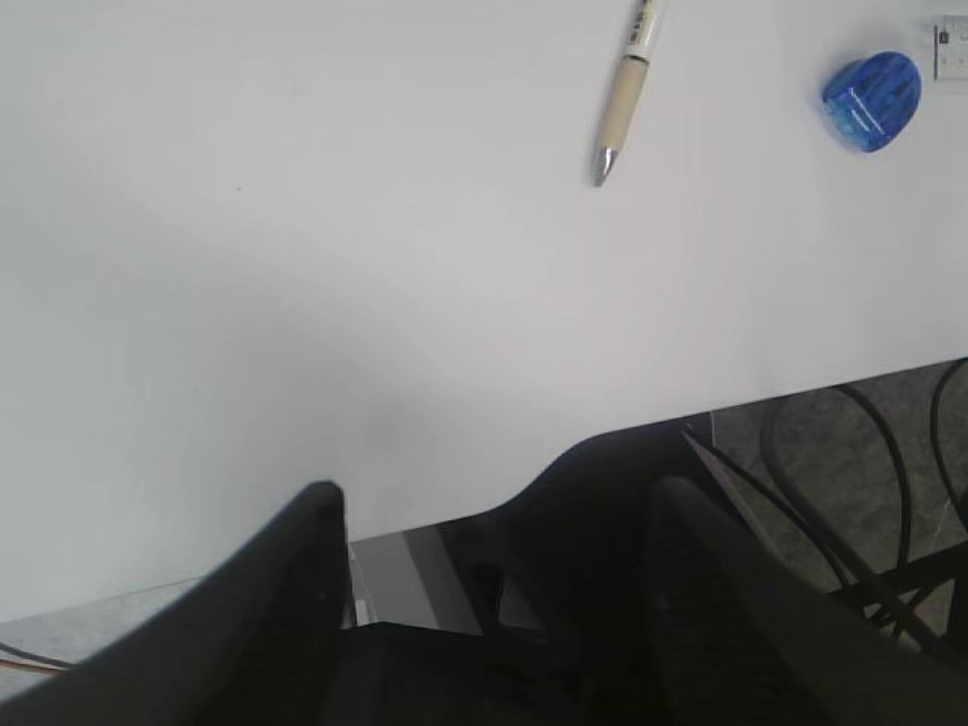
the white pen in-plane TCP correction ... 2.3 inches to the right and 2.6 inches up
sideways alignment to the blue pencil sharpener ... 6.7 inches to the right
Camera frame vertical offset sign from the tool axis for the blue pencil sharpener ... up
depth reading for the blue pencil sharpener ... 13.2 inches
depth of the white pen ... 12.4 inches
